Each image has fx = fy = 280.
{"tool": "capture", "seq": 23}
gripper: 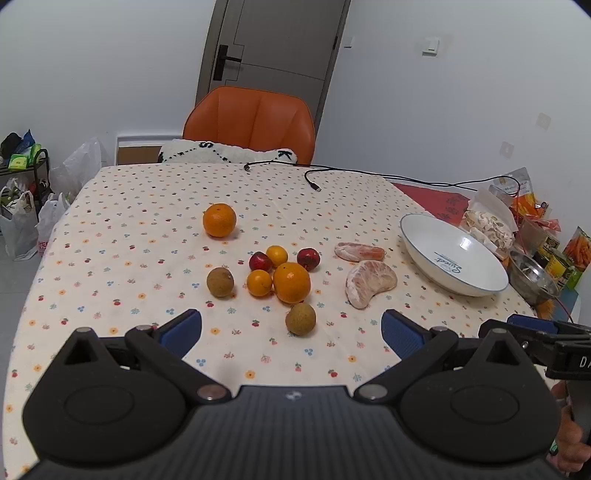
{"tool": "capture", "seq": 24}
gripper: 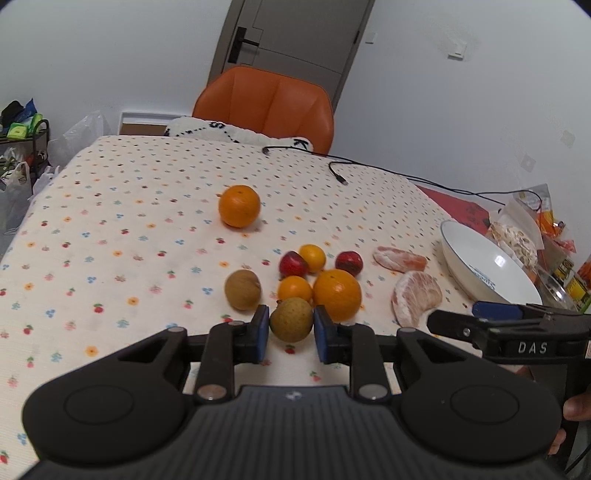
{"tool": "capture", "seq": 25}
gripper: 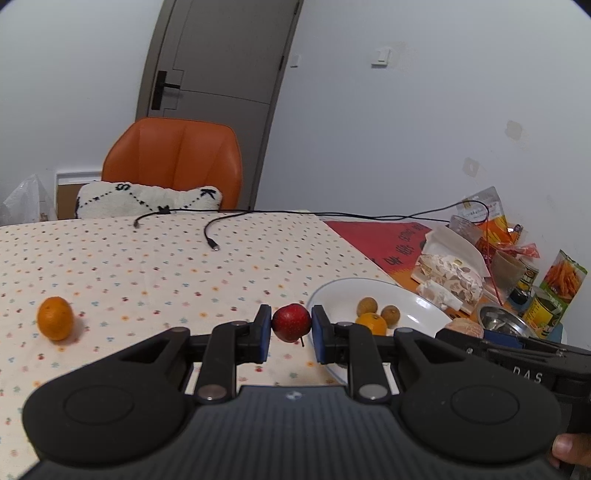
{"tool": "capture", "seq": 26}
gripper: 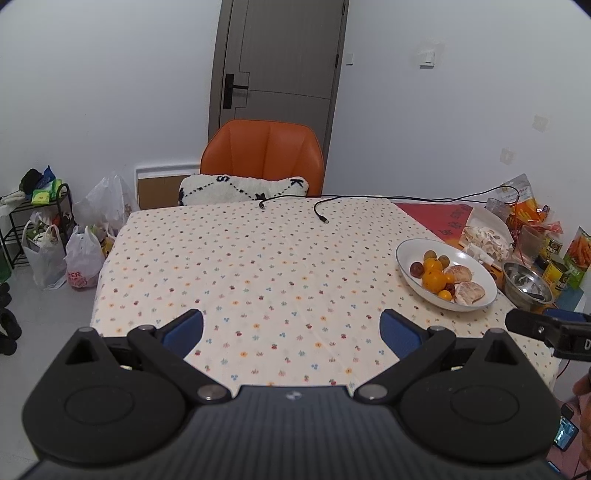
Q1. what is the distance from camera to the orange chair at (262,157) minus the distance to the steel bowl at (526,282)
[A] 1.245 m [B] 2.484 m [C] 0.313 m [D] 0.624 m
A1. D

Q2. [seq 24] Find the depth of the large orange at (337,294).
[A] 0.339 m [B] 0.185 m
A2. B

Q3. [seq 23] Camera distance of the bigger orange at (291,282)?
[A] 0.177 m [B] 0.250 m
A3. B

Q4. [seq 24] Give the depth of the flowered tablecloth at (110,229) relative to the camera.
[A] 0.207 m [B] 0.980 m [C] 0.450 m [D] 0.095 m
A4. A

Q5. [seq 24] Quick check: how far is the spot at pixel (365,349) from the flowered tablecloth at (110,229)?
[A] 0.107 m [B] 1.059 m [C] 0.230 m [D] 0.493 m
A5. C

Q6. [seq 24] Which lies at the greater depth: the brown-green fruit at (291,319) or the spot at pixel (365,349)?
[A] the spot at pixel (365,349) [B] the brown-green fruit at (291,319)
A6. B

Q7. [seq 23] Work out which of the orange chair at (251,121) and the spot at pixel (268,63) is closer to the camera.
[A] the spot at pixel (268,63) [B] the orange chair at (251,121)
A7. B

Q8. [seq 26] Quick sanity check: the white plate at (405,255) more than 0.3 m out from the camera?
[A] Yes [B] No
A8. A

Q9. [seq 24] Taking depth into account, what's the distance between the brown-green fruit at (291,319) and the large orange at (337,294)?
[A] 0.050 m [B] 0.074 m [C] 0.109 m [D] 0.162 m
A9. A

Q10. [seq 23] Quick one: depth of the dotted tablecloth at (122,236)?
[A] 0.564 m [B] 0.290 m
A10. B

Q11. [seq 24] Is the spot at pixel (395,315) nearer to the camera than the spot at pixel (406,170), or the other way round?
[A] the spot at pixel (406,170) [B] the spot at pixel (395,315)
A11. B

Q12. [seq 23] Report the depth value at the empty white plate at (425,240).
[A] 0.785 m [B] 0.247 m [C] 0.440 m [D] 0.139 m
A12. C

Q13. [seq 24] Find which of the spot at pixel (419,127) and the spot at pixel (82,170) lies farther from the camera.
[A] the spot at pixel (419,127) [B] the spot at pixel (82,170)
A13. A

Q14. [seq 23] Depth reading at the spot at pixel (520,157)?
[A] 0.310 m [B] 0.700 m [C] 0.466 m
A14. B

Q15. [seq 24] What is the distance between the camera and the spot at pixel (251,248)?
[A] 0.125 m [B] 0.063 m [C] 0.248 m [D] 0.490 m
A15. C

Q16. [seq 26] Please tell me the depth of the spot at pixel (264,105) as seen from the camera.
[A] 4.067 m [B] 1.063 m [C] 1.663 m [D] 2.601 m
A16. C

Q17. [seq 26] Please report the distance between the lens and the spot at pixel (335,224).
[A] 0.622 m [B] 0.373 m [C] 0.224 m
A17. A

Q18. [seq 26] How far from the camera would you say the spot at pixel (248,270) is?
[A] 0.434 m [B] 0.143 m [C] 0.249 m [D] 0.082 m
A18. A

